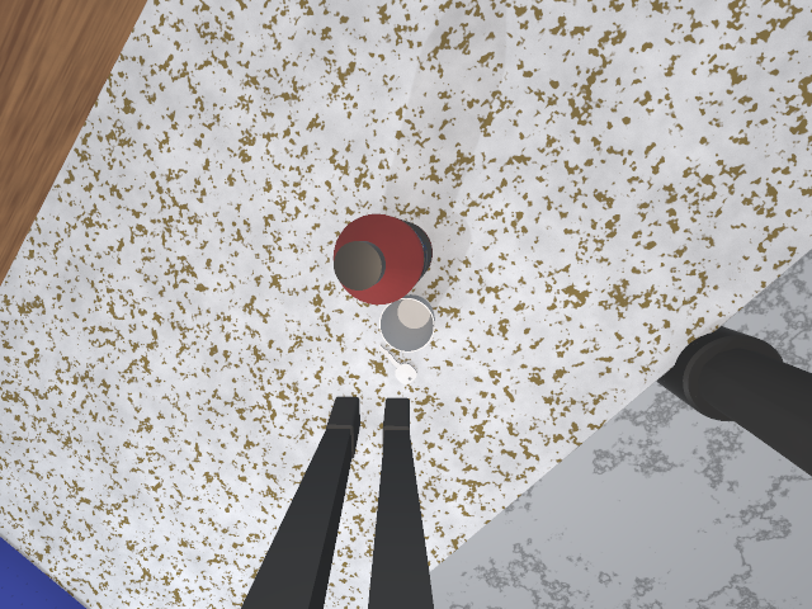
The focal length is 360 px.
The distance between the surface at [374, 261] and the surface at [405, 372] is 22cm.
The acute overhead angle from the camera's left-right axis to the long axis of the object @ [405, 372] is 47 deg.
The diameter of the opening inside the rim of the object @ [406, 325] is 5cm.
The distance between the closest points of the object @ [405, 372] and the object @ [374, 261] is 7cm.
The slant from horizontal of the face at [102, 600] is 0 deg.
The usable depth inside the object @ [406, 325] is 6cm.
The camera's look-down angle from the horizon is 77 deg.
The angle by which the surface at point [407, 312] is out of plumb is 90 deg.
